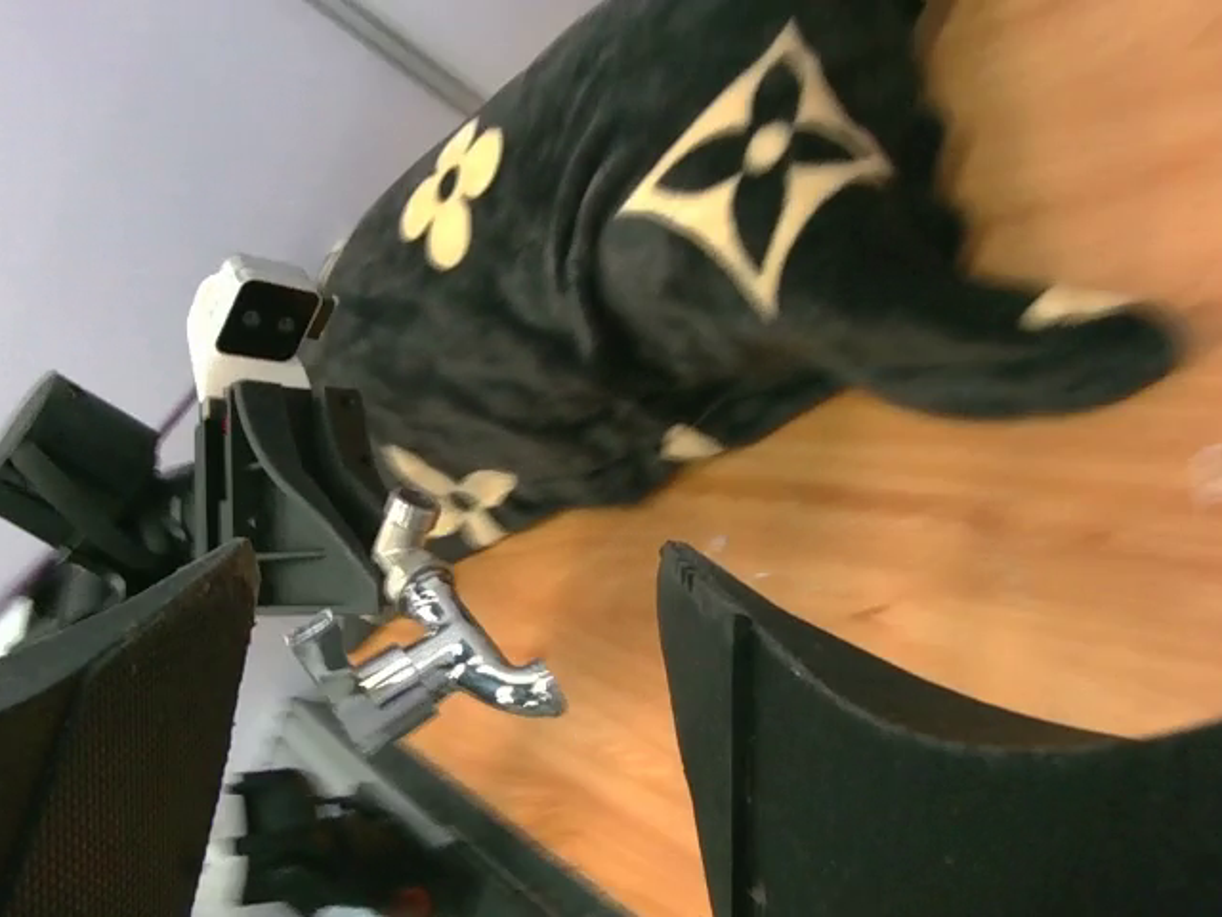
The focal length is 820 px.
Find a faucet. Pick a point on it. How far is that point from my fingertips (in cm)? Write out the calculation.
Where the fingertips would meet: at (459, 561), depth ≈ 14.9 cm
Faucet: at (390, 692), depth ≈ 26.1 cm
Ahead = object depth - fingertip depth = 26.1 - 14.9 = 11.2 cm
Right of the fingertips ≈ -2.7 cm
Down from the fingertips ≈ 5.6 cm
Straight-line distance = √(ahead² + right² + down²) = √(11.2² + (-2.7)² + 5.6²) = 12.8 cm
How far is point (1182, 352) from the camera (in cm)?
35.3
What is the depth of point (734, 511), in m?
0.525
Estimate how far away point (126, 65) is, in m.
0.784
